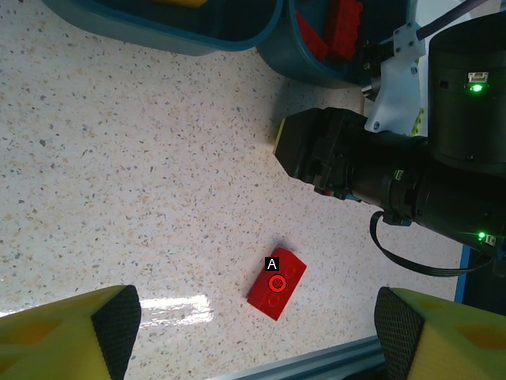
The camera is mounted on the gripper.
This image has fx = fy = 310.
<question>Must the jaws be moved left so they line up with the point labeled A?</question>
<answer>no</answer>
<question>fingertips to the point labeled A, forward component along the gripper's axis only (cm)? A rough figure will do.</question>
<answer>~16 centimetres</answer>
